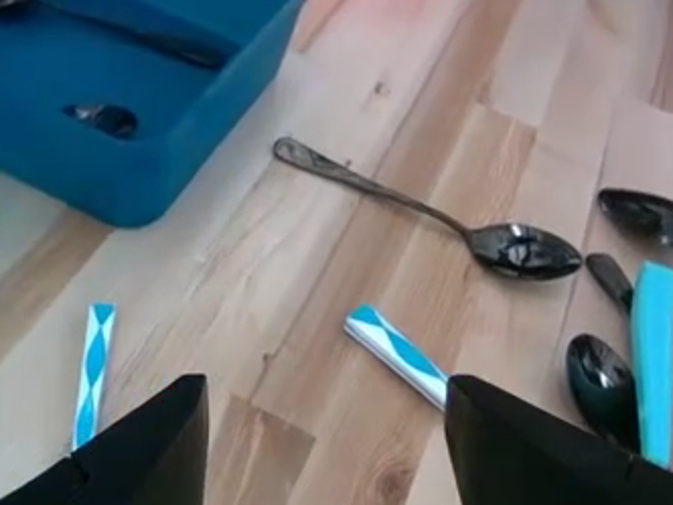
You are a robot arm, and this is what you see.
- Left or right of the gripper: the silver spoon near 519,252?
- Right.
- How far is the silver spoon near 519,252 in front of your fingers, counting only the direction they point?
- 22.8 cm.
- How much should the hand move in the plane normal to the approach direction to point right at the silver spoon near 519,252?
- Right 11.9 cm, then down 4.1 cm.
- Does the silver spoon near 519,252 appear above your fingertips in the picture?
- Yes.
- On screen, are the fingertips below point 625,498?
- No.
